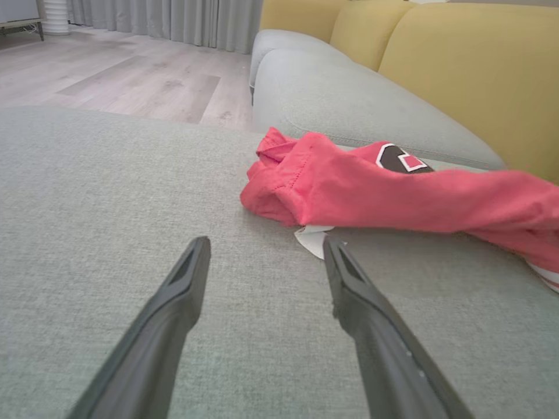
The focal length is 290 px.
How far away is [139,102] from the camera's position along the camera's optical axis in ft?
4.686

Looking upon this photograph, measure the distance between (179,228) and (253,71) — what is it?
1747mm

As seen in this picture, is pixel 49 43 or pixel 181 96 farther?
pixel 49 43

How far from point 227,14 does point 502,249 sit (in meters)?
3.668

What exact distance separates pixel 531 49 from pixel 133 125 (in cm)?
92.6

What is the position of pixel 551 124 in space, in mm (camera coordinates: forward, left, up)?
(635, -599, 187)

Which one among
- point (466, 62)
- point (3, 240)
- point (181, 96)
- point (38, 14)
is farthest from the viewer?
point (38, 14)

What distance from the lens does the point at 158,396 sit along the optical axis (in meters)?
0.057

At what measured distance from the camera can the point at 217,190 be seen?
241 millimetres

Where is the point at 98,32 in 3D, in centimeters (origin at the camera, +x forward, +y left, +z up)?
(283.7, 186.4, 183.1)

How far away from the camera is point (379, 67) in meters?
1.508

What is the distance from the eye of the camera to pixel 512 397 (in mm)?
150

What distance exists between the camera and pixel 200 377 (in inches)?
5.00

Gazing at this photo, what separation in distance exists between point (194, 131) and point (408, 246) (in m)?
0.273

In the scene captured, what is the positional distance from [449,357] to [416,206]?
92 millimetres

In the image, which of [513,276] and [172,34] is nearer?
[513,276]

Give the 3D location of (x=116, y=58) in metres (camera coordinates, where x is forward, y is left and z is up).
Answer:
(2.098, 1.235, 1.147)

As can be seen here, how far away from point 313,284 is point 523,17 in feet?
3.342

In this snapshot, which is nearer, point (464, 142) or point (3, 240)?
point (3, 240)

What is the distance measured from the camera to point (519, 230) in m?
0.216

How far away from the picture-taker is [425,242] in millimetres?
234

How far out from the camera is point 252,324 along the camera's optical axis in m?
0.152

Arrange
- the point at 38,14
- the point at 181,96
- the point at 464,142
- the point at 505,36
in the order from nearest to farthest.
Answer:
1. the point at 464,142
2. the point at 505,36
3. the point at 181,96
4. the point at 38,14
